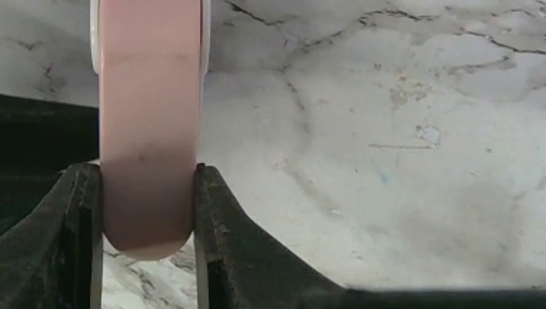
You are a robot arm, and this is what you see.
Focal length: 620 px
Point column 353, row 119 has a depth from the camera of 19.3 cm.
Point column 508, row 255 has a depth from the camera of 20.2 cm.
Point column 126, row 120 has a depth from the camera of 13.3 cm.
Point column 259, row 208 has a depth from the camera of 22.5 cm.
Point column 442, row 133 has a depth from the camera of 18.7 cm.
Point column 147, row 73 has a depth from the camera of 13.1 cm.
